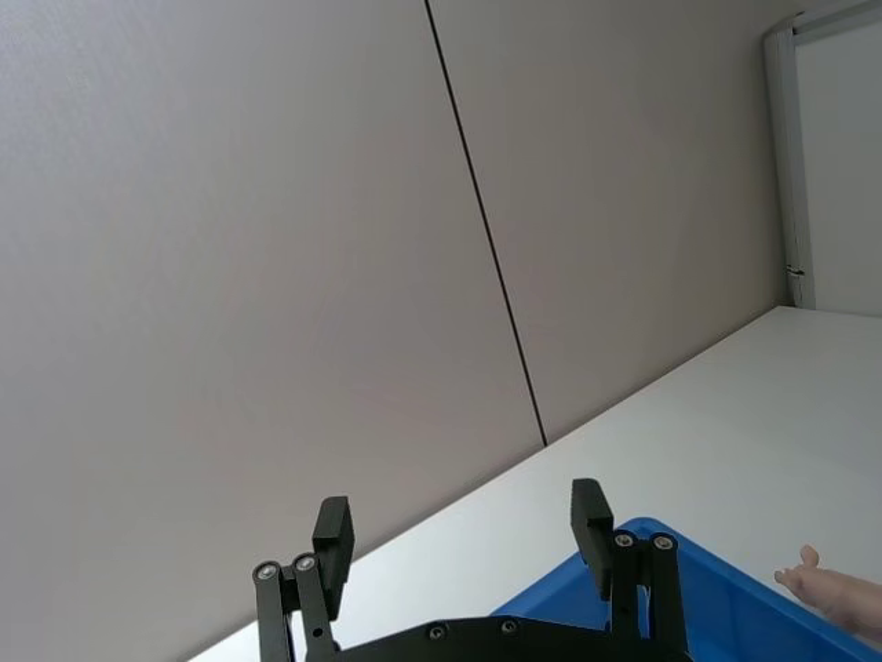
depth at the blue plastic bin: 309 millimeters
